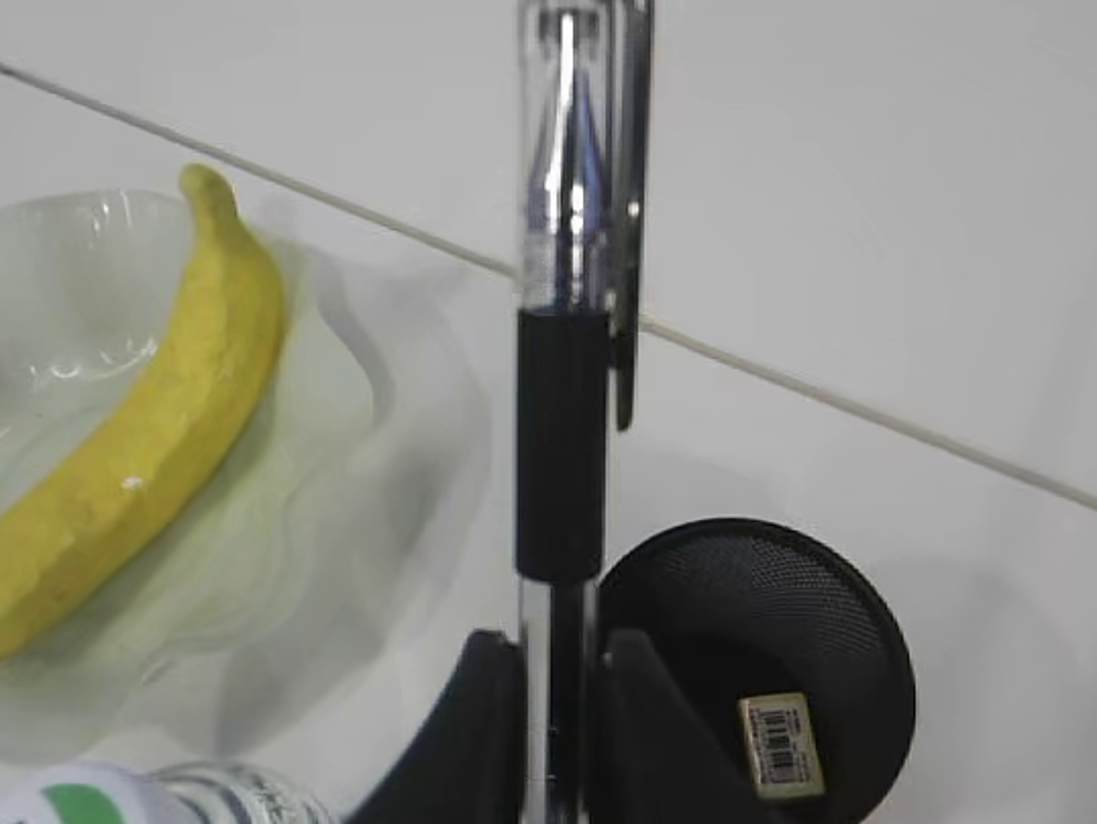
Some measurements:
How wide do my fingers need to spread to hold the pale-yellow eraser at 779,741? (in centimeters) 2.2 cm
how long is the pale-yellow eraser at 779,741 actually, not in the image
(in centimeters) 3.4 cm
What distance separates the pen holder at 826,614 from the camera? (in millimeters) 281 mm
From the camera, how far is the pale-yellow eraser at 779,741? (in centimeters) 32.3 cm
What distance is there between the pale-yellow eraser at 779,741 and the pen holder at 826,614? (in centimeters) 6.3 cm
